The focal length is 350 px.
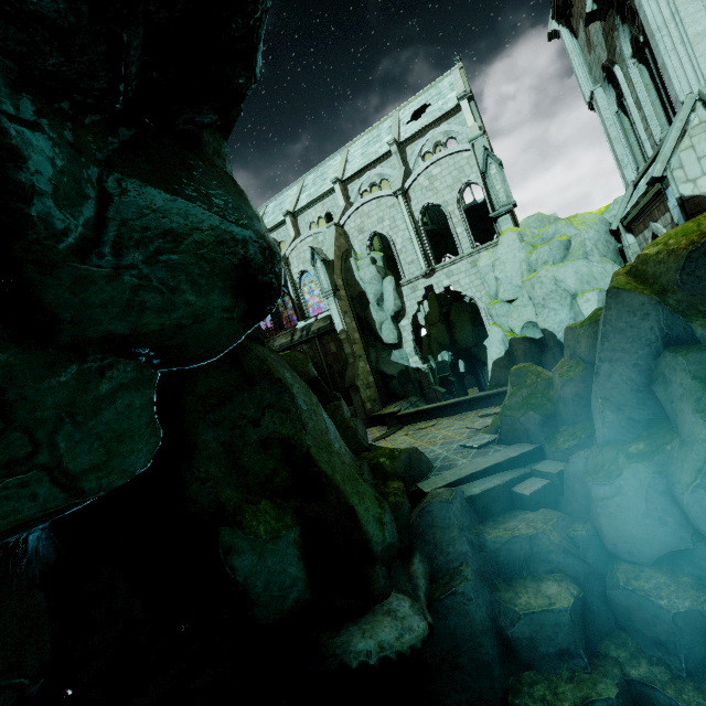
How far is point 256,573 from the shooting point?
542cm

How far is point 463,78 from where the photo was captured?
95.2 ft

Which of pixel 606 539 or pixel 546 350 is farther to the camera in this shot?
pixel 546 350

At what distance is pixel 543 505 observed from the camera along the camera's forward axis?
8617mm

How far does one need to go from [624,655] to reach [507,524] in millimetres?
2752

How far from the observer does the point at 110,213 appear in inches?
173

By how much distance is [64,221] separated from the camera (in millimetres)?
3852

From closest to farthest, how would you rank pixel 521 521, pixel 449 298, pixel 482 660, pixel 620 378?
pixel 482 660, pixel 620 378, pixel 521 521, pixel 449 298

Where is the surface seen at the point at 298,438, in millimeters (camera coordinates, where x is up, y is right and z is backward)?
(-1817, -1161, -7504)

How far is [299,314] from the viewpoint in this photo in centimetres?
3125

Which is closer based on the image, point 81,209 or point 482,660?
point 81,209

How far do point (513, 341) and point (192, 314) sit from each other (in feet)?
54.5

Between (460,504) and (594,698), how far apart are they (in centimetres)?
365

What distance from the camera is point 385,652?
573cm

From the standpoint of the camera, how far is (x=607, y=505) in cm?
718

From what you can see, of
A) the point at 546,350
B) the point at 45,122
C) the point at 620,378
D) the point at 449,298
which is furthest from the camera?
the point at 449,298

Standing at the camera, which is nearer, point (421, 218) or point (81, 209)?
point (81, 209)

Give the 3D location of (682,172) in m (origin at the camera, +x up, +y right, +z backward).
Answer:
(4.41, 8.05, -8.63)

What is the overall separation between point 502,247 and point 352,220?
13.8 meters

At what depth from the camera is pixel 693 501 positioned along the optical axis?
19.5ft

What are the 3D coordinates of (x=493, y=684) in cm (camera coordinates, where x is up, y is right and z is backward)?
(-638, 271, -679)

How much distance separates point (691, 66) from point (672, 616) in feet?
38.4

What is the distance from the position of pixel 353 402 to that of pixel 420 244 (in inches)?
484
